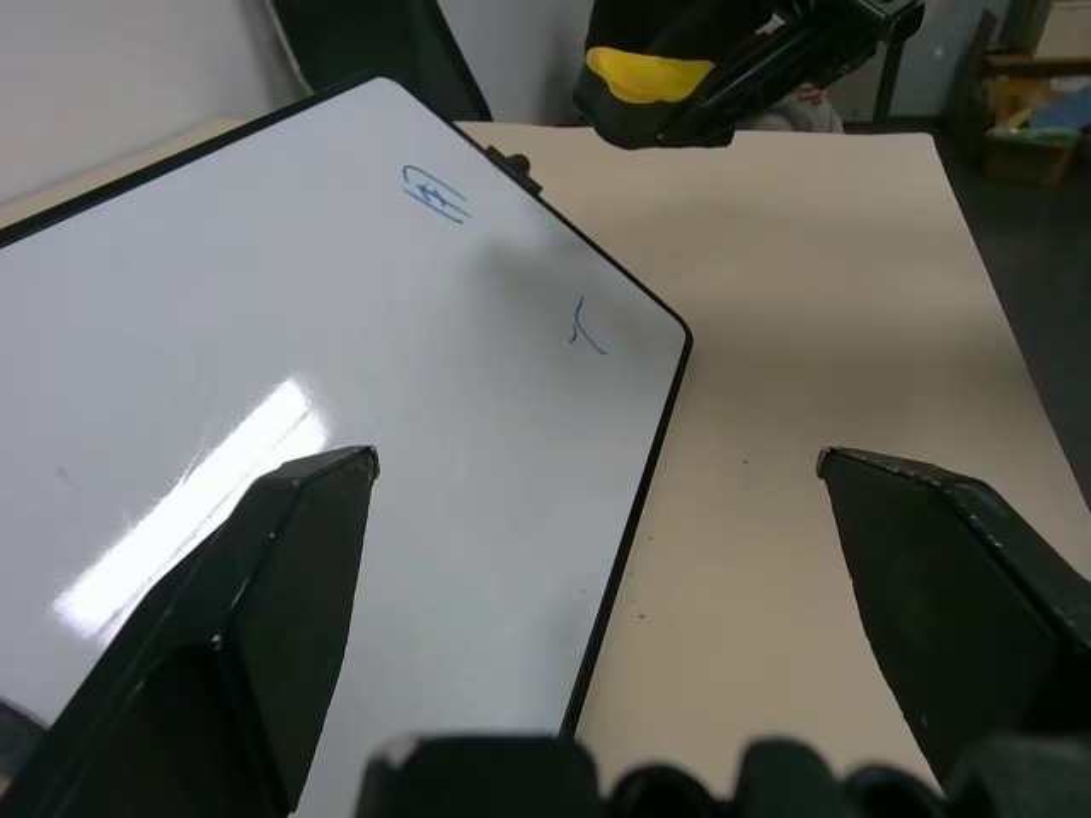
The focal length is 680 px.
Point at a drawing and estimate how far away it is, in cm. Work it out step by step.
Pixel: (427, 188)
Edge pixels: (402, 174), (471, 216)
Size in the image = sqrt((471 - 402)^2 + (216 - 174)^2) = 81 px
Actual size: about 3.3 cm
Depth = focal length * actual size / size in the image = 680 * 3.3 / 81 = 27.7 cm
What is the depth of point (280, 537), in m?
0.066
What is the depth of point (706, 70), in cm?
24.0
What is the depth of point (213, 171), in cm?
22.1
